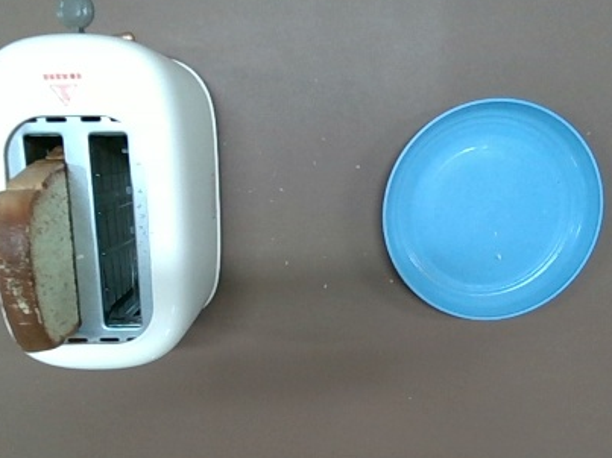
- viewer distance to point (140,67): 375 mm
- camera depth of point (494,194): 541 mm
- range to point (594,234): 530 mm
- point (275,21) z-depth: 524 mm
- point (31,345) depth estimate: 336 mm
